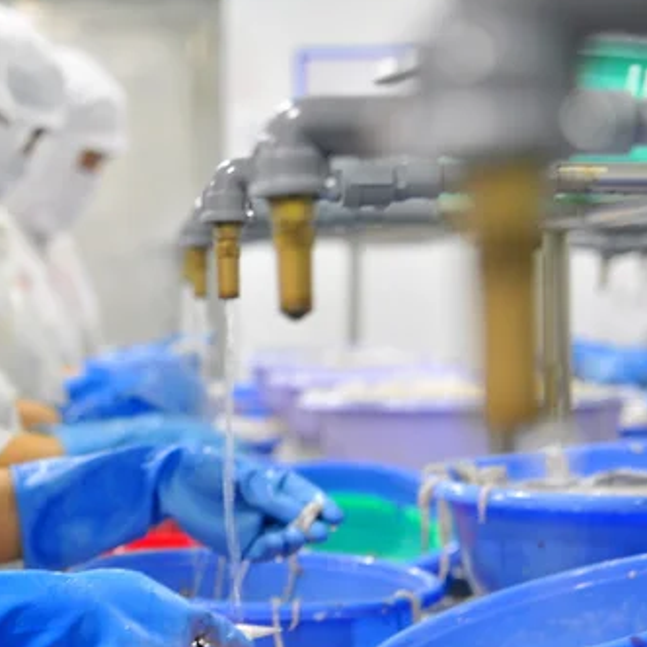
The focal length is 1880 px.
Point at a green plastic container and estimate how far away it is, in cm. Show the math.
Pixel: (379, 529)
Endpoints: (340, 525), (439, 540)
Size in pixels = √((439 − 340)² + (540 − 525)²) = 100 px
Real size ≈ 11.6 cm
Distance = focal length × real size ÷ size in pixels = 1880 × 11.6 ÷ 100 = 218.1 cm
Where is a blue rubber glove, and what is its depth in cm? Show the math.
Pixel: (152, 497)
Endpoints: (20, 505), (336, 505)
Size in pixels = 336 − 20 = 316 px
Real size ≈ 31.3 cm
Distance = focal length × real size ÷ size in pixels = 1880 × 31.3 ÷ 316 = 186.2 cm
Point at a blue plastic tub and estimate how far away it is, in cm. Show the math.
Pixel: (322, 597)
Endpoints: (84, 566), (439, 601)
Size in pixels = √((439 − 84)² + (601 − 566)²) = 357 px
Real size ≈ 31.3 cm
Distance = focal length × real size ÷ size in pixels = 1880 × 31.3 ÷ 357 = 164.8 cm
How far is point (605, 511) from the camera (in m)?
1.584
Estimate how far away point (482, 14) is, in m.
1.067
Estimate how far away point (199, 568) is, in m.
1.842
